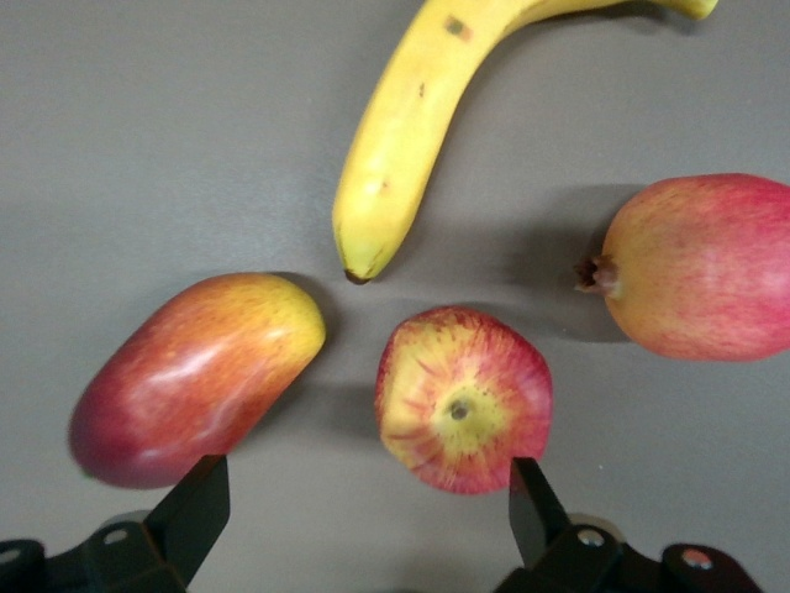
Find a banana. Give the pixel, then the depth in millimeters.

[406, 136], 190mm

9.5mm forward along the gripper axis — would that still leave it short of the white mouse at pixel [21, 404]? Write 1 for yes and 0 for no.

I don't see any white mouse in this image.

Locate an apple and estimate the distance from the camera (millimeters).

[463, 402], 173mm

wrist view, fingers at the mango at pixel [198, 370], up or down?

up

